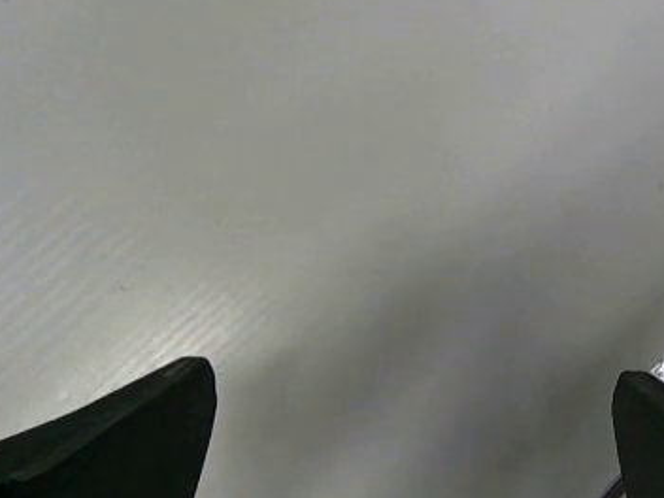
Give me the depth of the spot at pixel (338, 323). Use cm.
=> 24.6 centimetres
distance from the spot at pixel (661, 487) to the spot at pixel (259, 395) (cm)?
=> 15.4 centimetres
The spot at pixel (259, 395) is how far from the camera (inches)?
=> 9.5 inches
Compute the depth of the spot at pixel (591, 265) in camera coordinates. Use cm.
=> 25.1 centimetres
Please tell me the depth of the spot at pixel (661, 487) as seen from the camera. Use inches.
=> 4.2 inches
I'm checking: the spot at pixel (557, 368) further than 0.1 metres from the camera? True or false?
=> True
